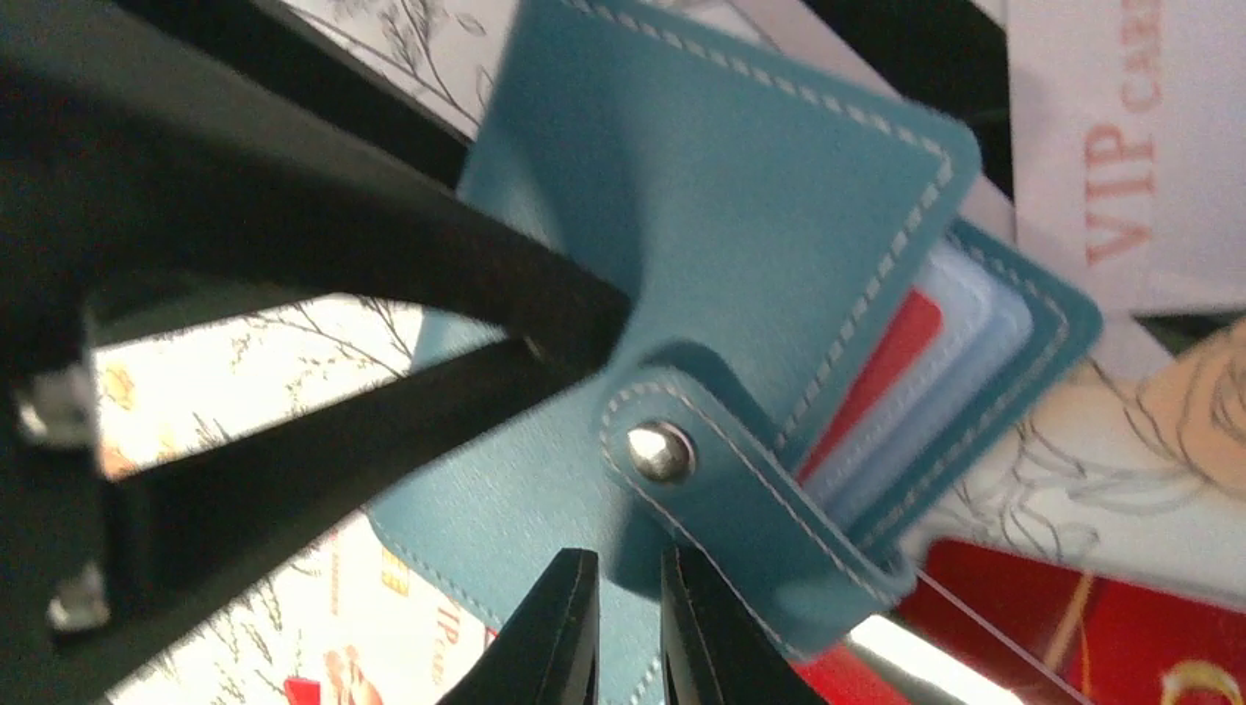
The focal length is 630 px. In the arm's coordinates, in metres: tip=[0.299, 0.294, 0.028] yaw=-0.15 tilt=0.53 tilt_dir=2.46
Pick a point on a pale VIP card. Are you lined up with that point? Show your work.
Pale VIP card: at (1127, 66)
Going straight down, the gripper lands at: (643, 577)
Gap right in the image ~ 0.055 m
Gap up in the image ~ 0.069 m
Image right, in the arm's axes = (cos(yaw), sin(yaw)) = (cos(-0.15), sin(-0.15)) = (0.989, -0.149)
Image up, in the arm's axes = (-sin(yaw), cos(yaw)) = (0.149, 0.989)
Move = gap right * image right + gap up * image up = 0.055 * (0.989, -0.149) + 0.069 * (0.149, 0.989) = (0.065, 0.060) m
New position = tip + move = (0.299, 0.294) + (0.065, 0.060) = (0.364, 0.354) m
Length of the move = sqrt(0.065**2 + 0.060**2) = 0.088 m
Lined up (within 0.02 m)? 0.088 >= 0.02, so no
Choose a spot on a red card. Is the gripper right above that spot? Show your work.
Red card: at (914, 329)
Going straight down, the gripper lands at: (643, 577)
Gap right in the image ~ 0.035 m
Gap up in the image ~ 0.040 m
Image right, in the arm's axes = (cos(yaw), sin(yaw)) = (cos(-0.15), sin(-0.15)) = (0.989, -0.149)
Image up, in the arm's axes = (-sin(yaw), cos(yaw)) = (0.149, 0.989)
Move = gap right * image right + gap up * image up = 0.035 * (0.989, -0.149) + 0.040 * (0.149, 0.989) = (0.041, 0.034) m
New position = tip + move = (0.299, 0.294) + (0.041, 0.034) = (0.340, 0.328) m
Length of the move = sqrt(0.041**2 + 0.034**2) = 0.053 m
Lined up (within 0.02 m)? 0.053 >= 0.02, so no
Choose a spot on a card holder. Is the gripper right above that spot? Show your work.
Card holder: at (750, 190)
Going straight down, the gripper lands at: (643, 577)
Gap right in the image ~ 0.017 m
Gap up in the image ~ 0.056 m
Image right, in the arm's axes = (cos(yaw), sin(yaw)) = (cos(-0.15), sin(-0.15)) = (0.989, -0.149)
Image up, in the arm's axes = (-sin(yaw), cos(yaw)) = (0.149, 0.989)
Move = gap right * image right + gap up * image up = 0.017 * (0.989, -0.149) + 0.056 * (0.149, 0.989) = (0.025, 0.053) m
New position = tip + move = (0.299, 0.294) + (0.025, 0.053) = (0.324, 0.347) m
Length of the move = sqrt(0.025**2 + 0.053**2) = 0.059 m
Lined up (within 0.02 m)? 0.059 >= 0.02, so no
